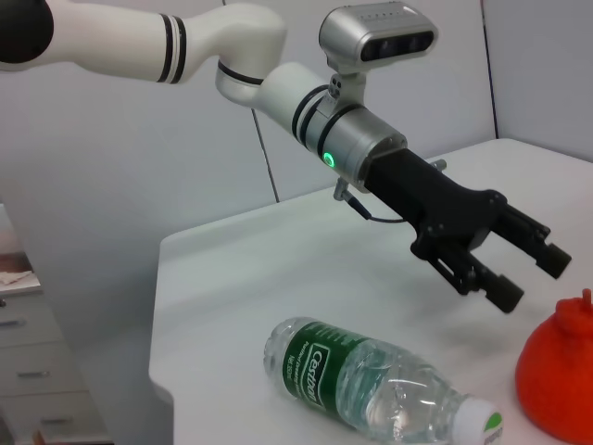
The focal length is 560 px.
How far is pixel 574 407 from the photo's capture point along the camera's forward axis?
0.332 m

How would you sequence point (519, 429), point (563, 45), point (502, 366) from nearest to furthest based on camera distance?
point (519, 429)
point (502, 366)
point (563, 45)

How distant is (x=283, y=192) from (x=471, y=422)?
24.81 inches

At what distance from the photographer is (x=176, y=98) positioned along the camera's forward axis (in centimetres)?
83.0

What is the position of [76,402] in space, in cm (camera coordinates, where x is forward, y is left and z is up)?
(160.6, 64.1, -50.7)

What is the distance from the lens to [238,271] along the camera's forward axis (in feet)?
2.291

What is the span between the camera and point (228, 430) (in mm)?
427

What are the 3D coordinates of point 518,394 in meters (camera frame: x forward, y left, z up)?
(0.384, -0.146, -0.116)

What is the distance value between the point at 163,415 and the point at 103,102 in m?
0.554

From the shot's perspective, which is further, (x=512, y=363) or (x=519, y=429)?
(x=512, y=363)

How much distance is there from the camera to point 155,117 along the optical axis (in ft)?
2.728

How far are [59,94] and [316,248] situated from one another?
1.390 ft

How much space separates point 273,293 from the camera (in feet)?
2.035

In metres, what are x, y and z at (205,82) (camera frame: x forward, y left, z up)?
(0.833, 0.144, 0.208)

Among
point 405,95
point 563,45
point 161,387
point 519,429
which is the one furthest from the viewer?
point 405,95

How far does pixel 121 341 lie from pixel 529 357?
73.7cm

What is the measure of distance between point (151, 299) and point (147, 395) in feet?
0.615

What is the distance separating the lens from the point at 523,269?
0.548 meters

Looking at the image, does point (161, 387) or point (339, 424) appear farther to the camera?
point (161, 387)

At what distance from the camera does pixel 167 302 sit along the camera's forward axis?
2.166ft

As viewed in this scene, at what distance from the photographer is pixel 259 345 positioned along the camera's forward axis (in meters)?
0.529

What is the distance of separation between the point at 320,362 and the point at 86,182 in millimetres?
587

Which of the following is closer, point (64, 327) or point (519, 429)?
point (519, 429)
